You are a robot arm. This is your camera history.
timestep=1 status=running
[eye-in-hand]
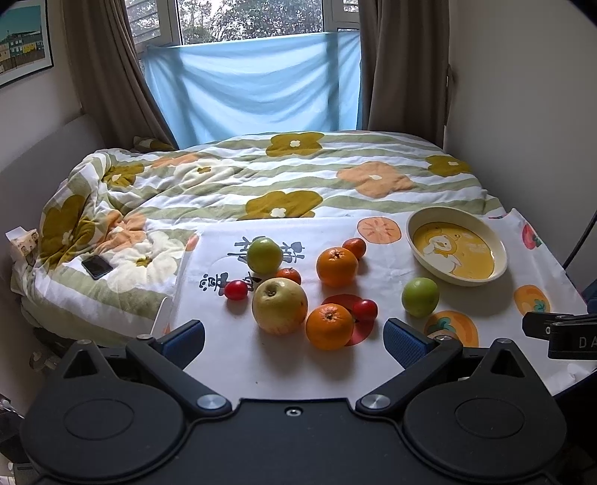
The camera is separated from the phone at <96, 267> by 75 cm.
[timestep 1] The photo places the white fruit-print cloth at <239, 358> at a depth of 33 cm.
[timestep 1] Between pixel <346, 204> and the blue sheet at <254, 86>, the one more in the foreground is pixel <346, 204>.
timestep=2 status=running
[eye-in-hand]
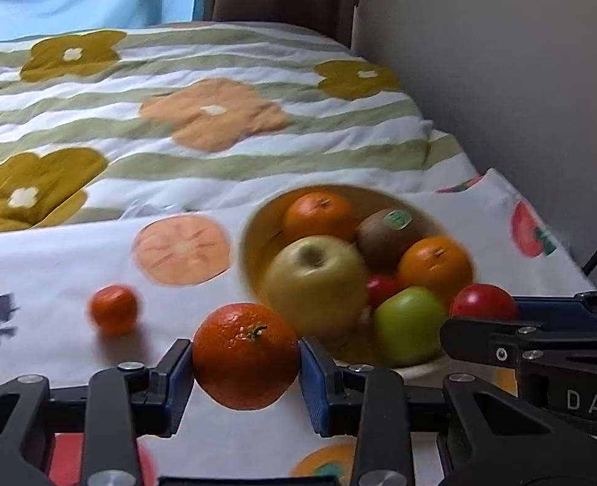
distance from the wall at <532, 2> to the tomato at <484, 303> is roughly 93 cm
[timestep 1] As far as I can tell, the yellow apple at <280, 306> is 32 cm from the camera.
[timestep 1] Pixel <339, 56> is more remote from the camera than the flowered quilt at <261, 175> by 22 cm.
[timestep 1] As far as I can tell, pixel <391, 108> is 137 cm from the camera.
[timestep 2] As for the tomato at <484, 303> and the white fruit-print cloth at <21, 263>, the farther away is the white fruit-print cloth.
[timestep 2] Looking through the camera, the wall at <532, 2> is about 81 cm away.
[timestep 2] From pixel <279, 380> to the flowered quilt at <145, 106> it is 85 cm.
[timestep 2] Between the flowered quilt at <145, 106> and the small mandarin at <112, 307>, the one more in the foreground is the small mandarin.
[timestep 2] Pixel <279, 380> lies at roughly 14 cm from the camera.
